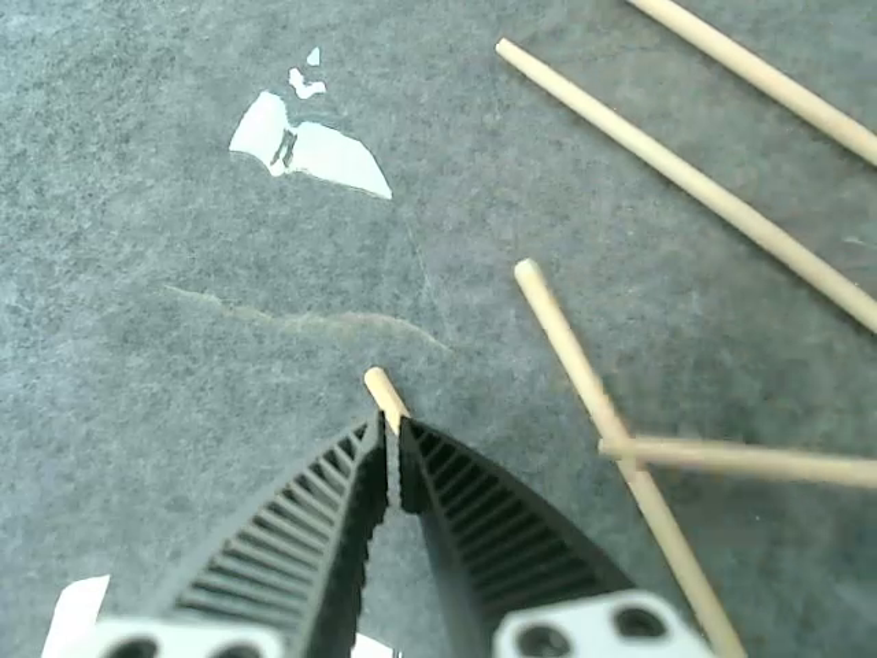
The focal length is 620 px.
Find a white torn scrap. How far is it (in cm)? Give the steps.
Position in the image: (311, 150)
Opposite edges: (242, 117), (387, 198)
Apparent size = sqrt((387 - 242)^2 + (198 - 117)^2) = 166 px
True size: about 4.8 cm
Distance = focal length * true size / apparent size = 620 * 4.8 / 166 = 17.9 cm
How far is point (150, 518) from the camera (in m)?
0.155
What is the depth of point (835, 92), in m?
0.155
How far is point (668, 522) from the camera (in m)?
0.140
